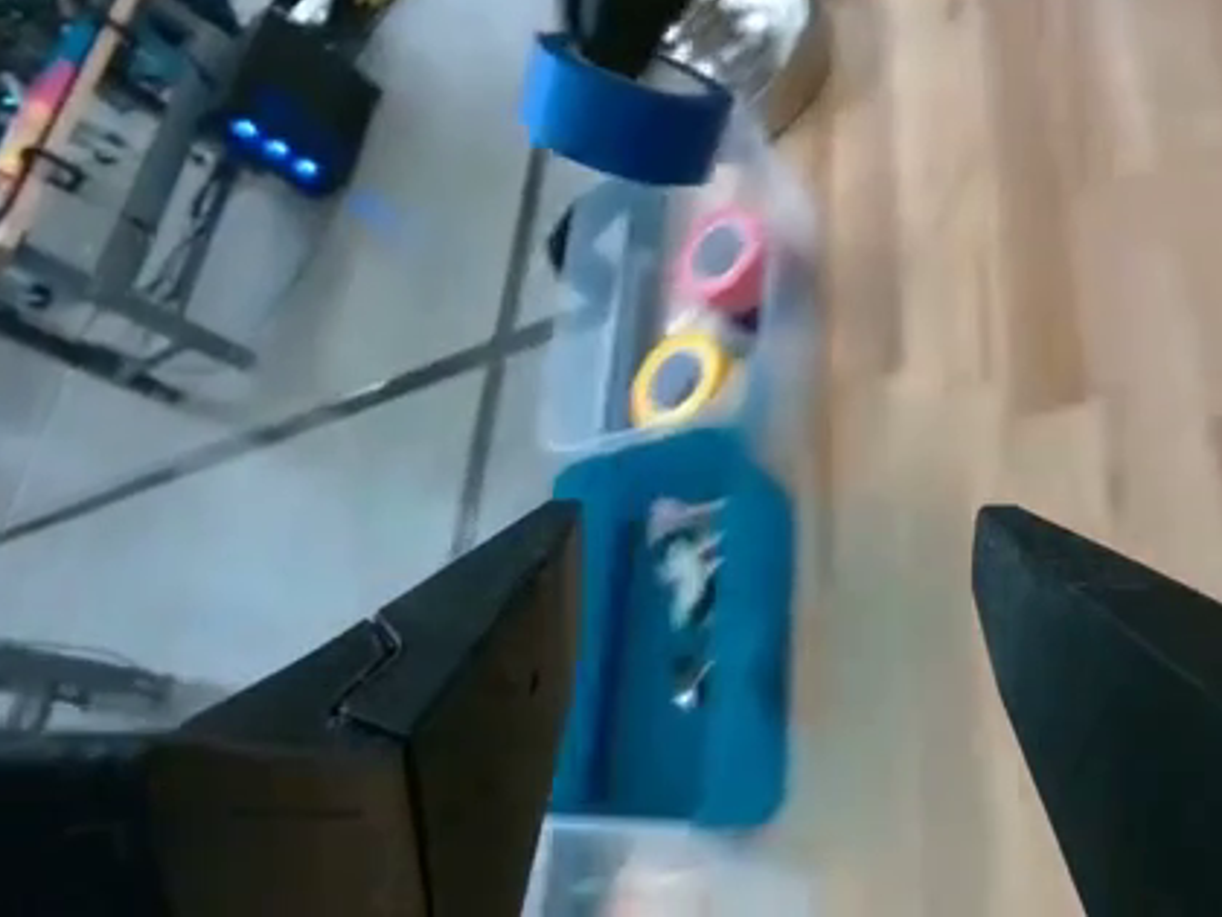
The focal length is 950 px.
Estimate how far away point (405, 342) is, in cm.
276.4
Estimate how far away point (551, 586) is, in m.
0.090
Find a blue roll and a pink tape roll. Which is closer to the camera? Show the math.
Blue roll: pixel (629, 129), depth ~ 26.7 cm
Pink tape roll: pixel (728, 245), depth ~ 54.2 cm
Depths: 26.7 < 54.2
Closer: blue roll
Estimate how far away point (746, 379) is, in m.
0.478
